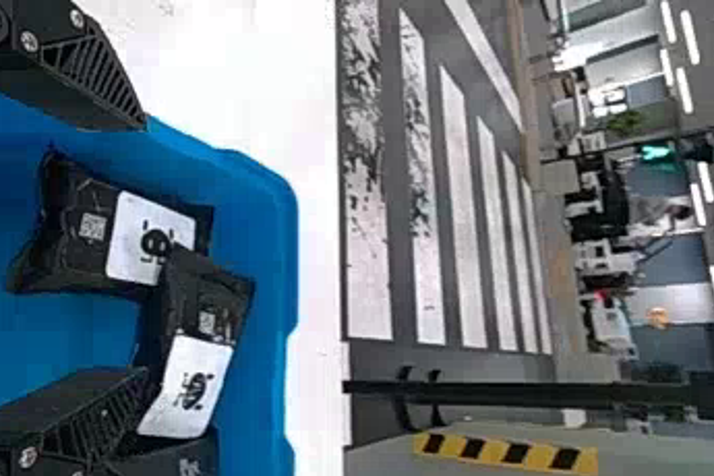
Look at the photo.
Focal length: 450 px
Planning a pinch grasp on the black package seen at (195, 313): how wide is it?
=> Approximately 6.3 cm.
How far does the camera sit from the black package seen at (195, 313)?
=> It's 29.8 cm away.
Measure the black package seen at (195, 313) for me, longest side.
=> Approximately 11.8 cm.
